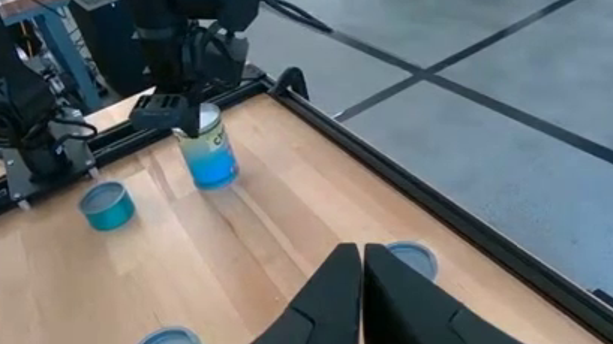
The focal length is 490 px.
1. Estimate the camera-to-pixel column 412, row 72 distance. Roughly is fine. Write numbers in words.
Eight feet.
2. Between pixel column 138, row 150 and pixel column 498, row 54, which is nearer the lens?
Pixel column 138, row 150.
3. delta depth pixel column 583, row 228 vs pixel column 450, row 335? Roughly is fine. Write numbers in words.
Five feet.
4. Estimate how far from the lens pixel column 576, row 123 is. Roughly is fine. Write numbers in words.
Seven feet.
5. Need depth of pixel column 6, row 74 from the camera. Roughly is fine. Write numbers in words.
Two feet.
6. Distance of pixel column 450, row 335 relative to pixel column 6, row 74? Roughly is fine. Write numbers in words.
Two feet.
